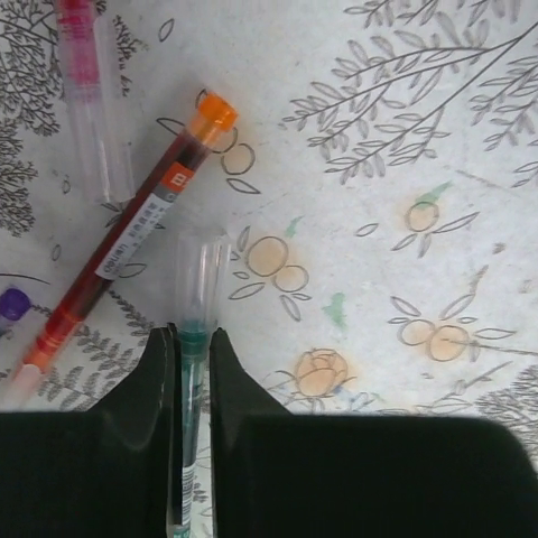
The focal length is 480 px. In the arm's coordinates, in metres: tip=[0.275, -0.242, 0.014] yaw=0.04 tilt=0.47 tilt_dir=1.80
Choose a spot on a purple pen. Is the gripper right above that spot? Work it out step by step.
Purple pen: at (10, 307)
Where the gripper would land: (197, 328)
Error right in the picture ≈ -0.059 m
Error up in the picture ≈ 0.007 m
Picture right, in the arm's axes = (cos(yaw), sin(yaw)) = (cos(0.04), sin(0.04)) = (0.999, 0.040)
Picture up, in the arm's axes = (-sin(yaw), cos(yaw)) = (-0.040, 0.999)
Move = error right × picture right + error up × picture up = -0.059 × (0.999, 0.040) + 0.007 × (-0.040, 0.999) = (-0.059, 0.005) m
Target = tip + move = (0.275, -0.242) + (-0.059, 0.005) = (0.216, -0.237) m
Distance to move = √((-0.059)² + 0.005²) = 0.059 m
Lined up (within 0.02 m)? 0.059 ≥ 0.02, so no
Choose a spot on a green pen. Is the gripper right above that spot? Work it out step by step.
Green pen: at (202, 241)
Where the gripper would land: (197, 328)
Error right in the picture ≈ 0.001 m
Error up in the picture ≈ 0.029 m
Picture right, in the arm's axes = (cos(yaw), sin(yaw)) = (cos(0.04), sin(0.04)) = (0.999, 0.040)
Picture up, in the arm's axes = (-sin(yaw), cos(yaw)) = (-0.040, 0.999)
Move = error right × picture right + error up × picture up = 0.001 × (0.999, 0.040) + 0.029 × (-0.040, 0.999) = (0.000, 0.029) m
Target = tip + move = (0.275, -0.242) + (0.000, 0.029) = (0.275, -0.213) m
Distance to move = √(0.000² + 0.029²) = 0.029 m
Lined up (within 0.02 m)? 0.029 ≥ 0.02, so no
